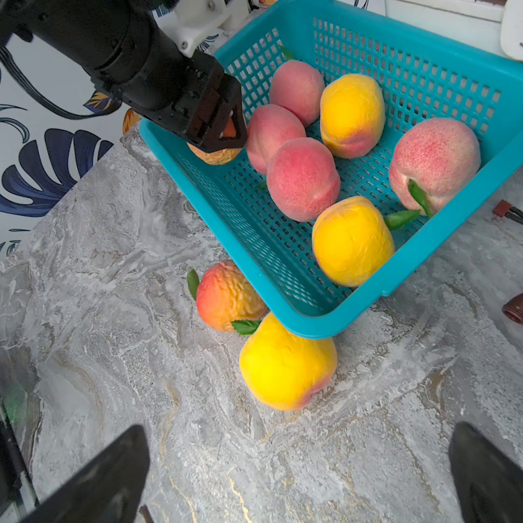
**Horizontal alignment with the leaf at pixel x=244, y=327 requires moving which way, left or right?
A. left
B. right**
A. left

**The pink peach at pixel x=302, y=172 is how far from the camera?
A. 294 millimetres
B. 67 millimetres
C. 140 millimetres
D. 32 millimetres**
A. 294 millimetres

**In this picture, how far from the camera is the leaf at pixel x=244, y=327?
A. 137 millimetres
B. 273 millimetres**
B. 273 millimetres

**Relative to the gripper, where exactly is the teal basket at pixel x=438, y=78: left/right, above/below, ahead/behind?
A. right 126 millimetres; up 108 millimetres; forward 269 millimetres
B. left 126 millimetres; down 108 millimetres; forward 269 millimetres
C. right 126 millimetres; down 108 millimetres; forward 269 millimetres
D. left 126 millimetres; up 108 millimetres; forward 269 millimetres**
A. right 126 millimetres; up 108 millimetres; forward 269 millimetres

**For the fingers to point straight at the pink peach at pixel x=302, y=172, how much horizontal and vertical travel is needed?
A. left 3 millimetres; up 33 millimetres
B. left 3 millimetres; down 33 millimetres**
A. left 3 millimetres; up 33 millimetres

